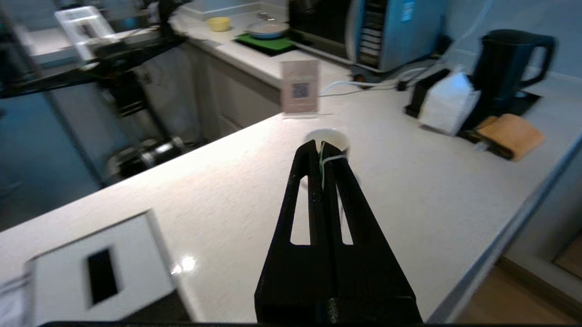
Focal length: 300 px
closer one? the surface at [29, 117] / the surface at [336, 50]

The closer one is the surface at [336, 50].

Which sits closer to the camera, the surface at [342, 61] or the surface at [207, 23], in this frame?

The surface at [342, 61].

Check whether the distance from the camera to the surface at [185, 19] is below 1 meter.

no

